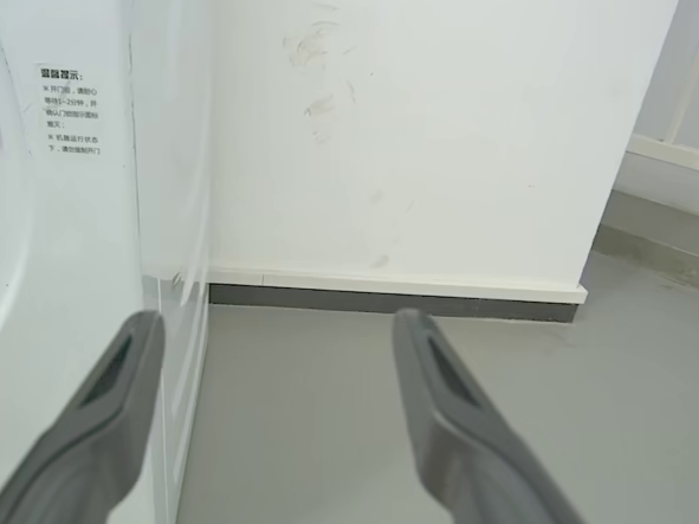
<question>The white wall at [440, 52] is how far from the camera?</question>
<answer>The camera is 0.93 meters from the white wall at [440, 52].</answer>
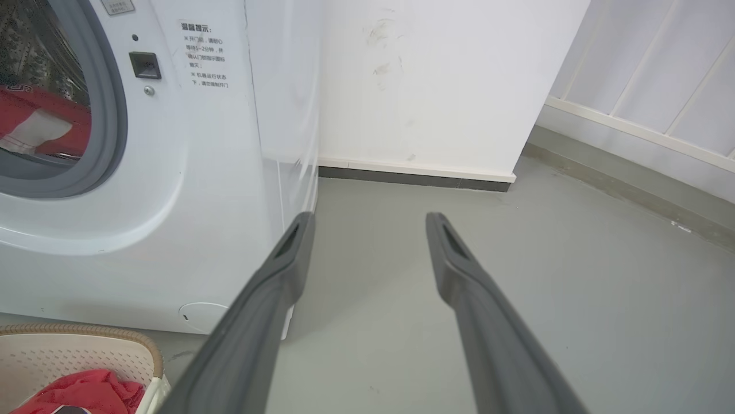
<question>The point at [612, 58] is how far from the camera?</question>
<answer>The camera is 1.12 meters from the point at [612, 58].</answer>
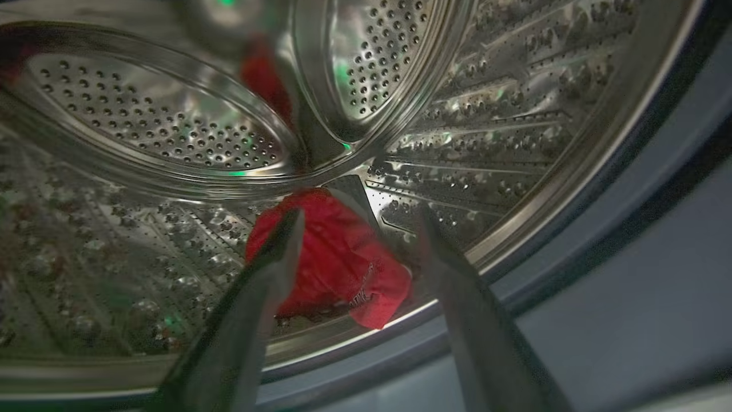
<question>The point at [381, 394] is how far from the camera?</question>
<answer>The camera is 0.18 meters from the point at [381, 394].</answer>
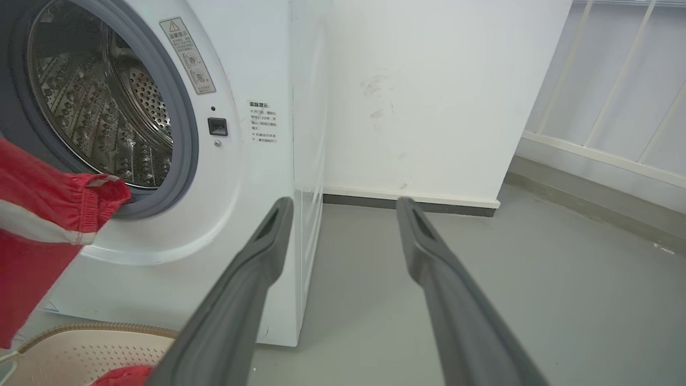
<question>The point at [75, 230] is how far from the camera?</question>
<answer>The camera is 0.29 meters from the point at [75, 230].</answer>
